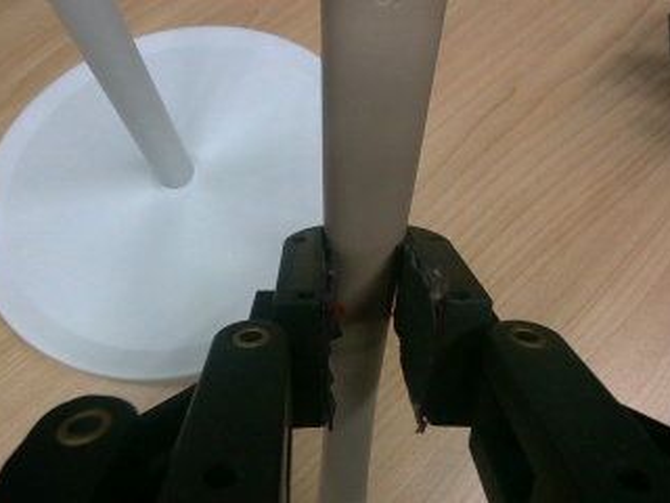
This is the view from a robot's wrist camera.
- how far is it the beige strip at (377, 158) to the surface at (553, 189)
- 184 millimeters
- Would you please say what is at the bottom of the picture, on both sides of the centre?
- Those are the dark jaws and linkages of a gripper.
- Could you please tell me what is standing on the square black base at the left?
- The base at the left is actually round and white, and a pale pole stands on it.
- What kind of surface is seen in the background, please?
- It is a light brown surface with a wood-grain pattern.
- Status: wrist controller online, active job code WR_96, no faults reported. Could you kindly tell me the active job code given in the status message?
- The active job code is WR_96.
